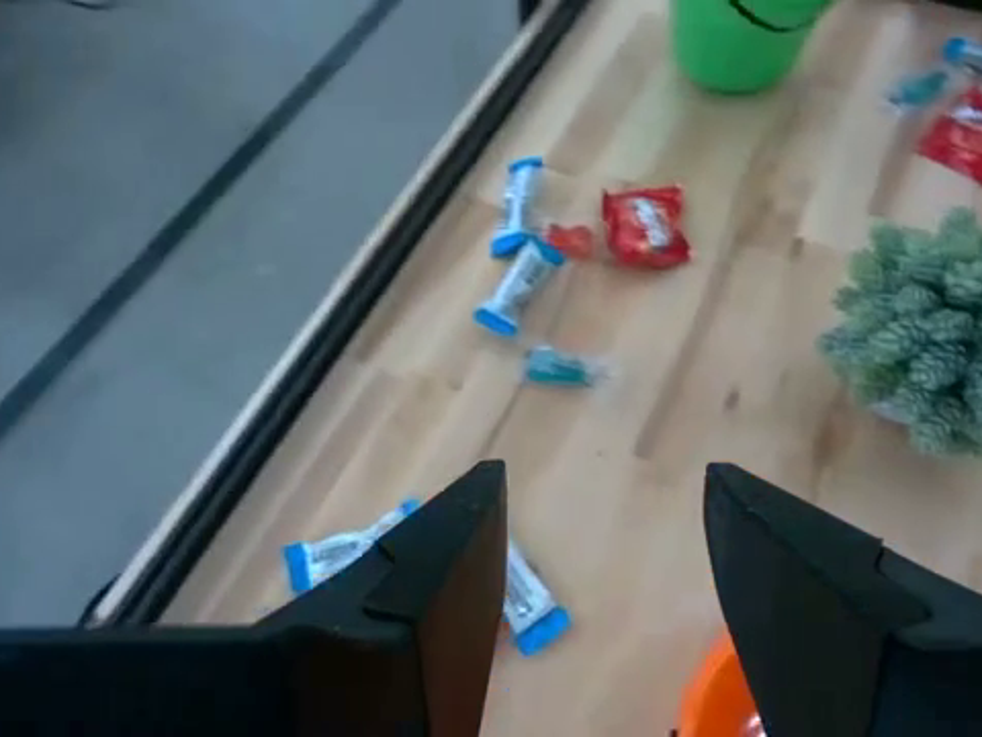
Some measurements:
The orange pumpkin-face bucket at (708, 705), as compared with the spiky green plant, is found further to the left in the image.
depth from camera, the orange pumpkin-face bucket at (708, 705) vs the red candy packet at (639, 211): closer
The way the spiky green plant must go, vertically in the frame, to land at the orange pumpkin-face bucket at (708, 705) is down.
